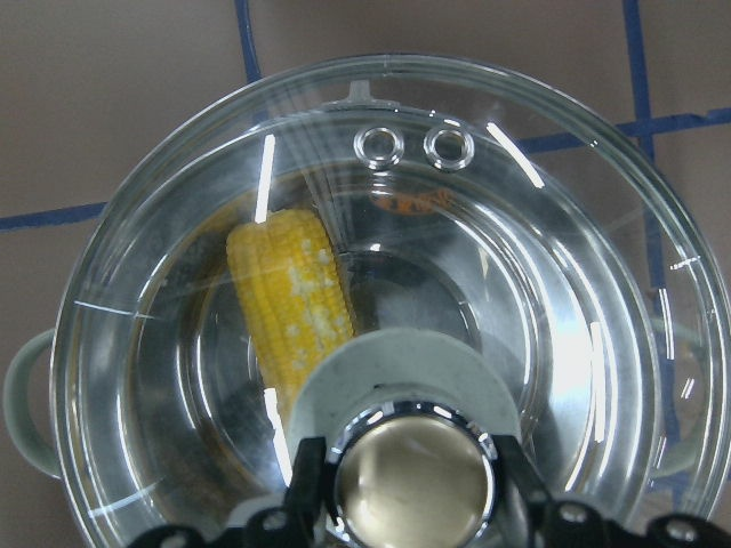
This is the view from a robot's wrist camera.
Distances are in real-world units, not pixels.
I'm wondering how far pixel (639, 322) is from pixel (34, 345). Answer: approx. 25.3 centimetres
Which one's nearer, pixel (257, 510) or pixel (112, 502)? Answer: pixel (257, 510)
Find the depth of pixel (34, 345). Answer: approx. 23.1 centimetres
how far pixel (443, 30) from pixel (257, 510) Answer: approx. 30.7 centimetres
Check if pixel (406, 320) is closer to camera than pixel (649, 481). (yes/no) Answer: no
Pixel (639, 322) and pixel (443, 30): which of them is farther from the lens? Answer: pixel (443, 30)
